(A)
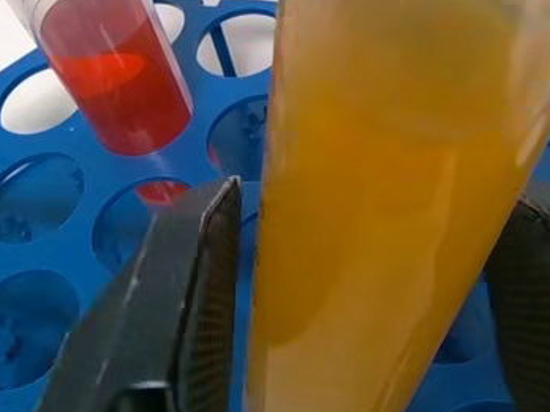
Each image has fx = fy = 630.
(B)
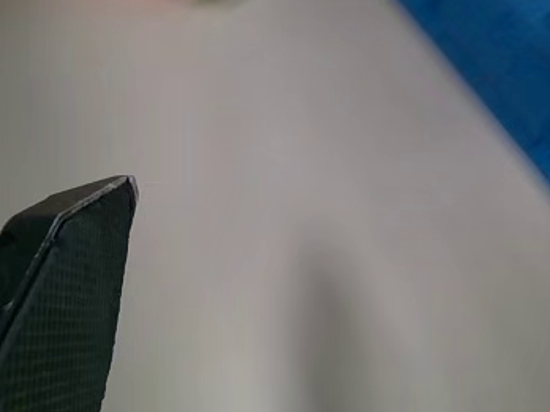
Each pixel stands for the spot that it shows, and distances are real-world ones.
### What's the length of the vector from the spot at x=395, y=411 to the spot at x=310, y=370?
2.5 cm

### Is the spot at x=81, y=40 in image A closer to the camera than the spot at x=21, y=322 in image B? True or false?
false

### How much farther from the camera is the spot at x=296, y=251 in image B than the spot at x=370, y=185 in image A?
13.4 cm

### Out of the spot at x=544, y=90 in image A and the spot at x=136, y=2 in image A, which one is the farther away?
the spot at x=136, y=2 in image A

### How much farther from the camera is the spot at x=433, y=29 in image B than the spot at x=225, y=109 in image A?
9.2 cm

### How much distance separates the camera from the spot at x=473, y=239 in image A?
7.0 cm

